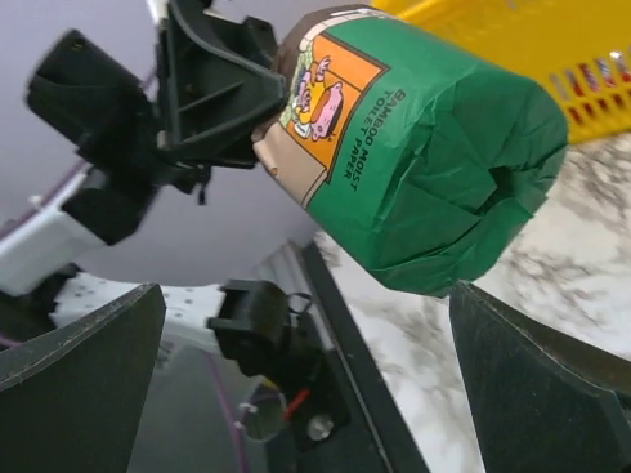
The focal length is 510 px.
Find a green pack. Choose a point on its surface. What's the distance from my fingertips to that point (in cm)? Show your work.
Where the fingertips would meet: pixel (304, 296), depth ≈ 14.9 cm
Green pack: pixel (420, 150), depth ≈ 18.3 cm
Ahead = object depth − fingertip depth = 18.3 − 14.9 = 3.4 cm
Right of the fingertips ≈ 4.0 cm
Down from the fingertips ≈ -4.8 cm
Total distance = √(ahead² + right² + down²) = √(3.4² + 4.0² + (-4.8)²) = 7.1 cm
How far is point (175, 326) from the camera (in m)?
0.539
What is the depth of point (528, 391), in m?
0.093
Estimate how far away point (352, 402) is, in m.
0.547
